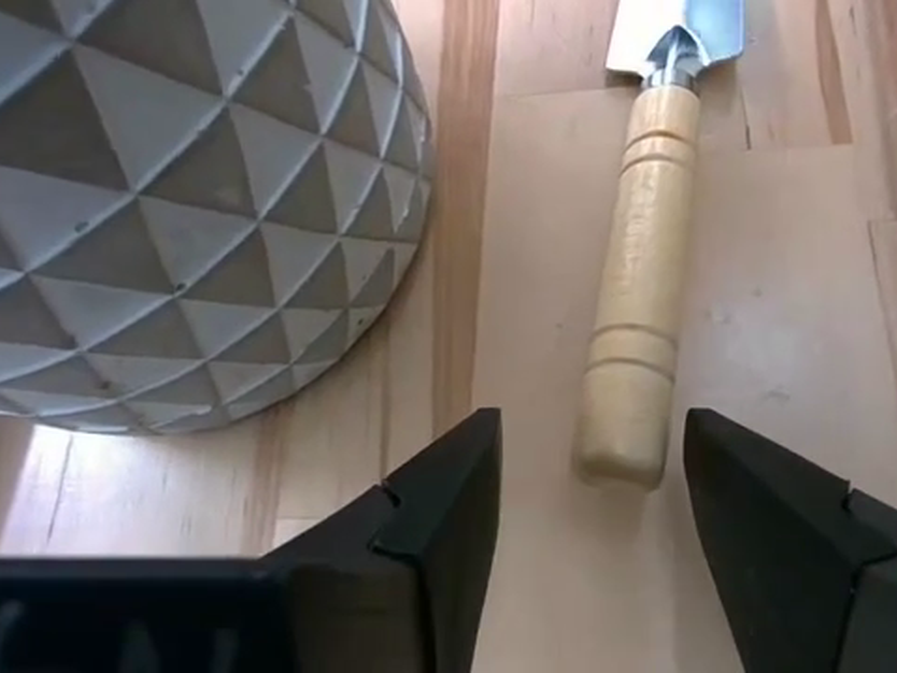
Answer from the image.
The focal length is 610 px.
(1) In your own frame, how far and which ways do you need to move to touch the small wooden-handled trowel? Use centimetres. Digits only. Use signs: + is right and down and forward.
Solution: 2.3, -7.6, 7.1
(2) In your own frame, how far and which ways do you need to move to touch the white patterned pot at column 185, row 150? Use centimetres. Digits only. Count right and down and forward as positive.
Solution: -5.8, -5.2, -1.2
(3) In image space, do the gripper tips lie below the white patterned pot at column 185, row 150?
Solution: yes
